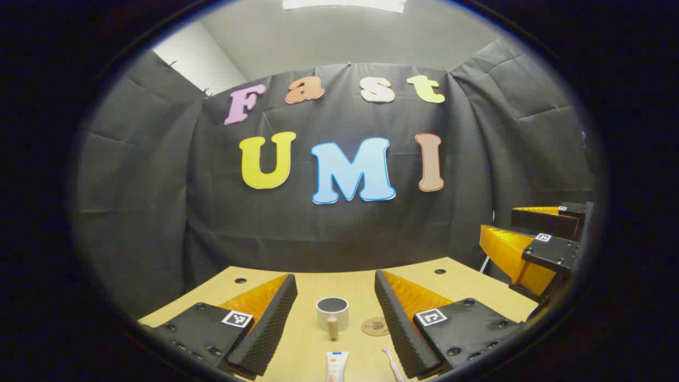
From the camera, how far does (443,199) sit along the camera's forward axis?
32.41 inches

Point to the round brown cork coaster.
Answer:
(375, 326)

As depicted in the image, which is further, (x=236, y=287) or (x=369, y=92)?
(x=369, y=92)

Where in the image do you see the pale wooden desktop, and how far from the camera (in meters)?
(466,284), 0.473 meters

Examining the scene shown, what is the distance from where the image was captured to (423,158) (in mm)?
835

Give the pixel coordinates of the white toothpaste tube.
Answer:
(336, 369)

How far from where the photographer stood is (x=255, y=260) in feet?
2.553

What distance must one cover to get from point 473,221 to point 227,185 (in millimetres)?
1419

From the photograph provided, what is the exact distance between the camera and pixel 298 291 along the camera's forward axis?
1.851 feet

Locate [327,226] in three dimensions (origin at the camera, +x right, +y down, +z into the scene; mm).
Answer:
(-58, 190, 808)

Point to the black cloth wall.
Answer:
(151,213)

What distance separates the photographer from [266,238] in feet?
2.593

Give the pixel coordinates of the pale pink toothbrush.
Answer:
(394,366)

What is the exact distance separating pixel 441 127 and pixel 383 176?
1.767ft

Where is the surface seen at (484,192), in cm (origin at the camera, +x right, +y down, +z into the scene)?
(89.9, 0.2, 80.6)

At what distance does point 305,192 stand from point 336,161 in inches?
8.86

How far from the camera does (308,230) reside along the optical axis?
2.633 feet

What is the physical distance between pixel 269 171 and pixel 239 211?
286mm

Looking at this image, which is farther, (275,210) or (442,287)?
(275,210)

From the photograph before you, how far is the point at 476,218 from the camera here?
2.607ft

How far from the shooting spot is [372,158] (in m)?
0.835
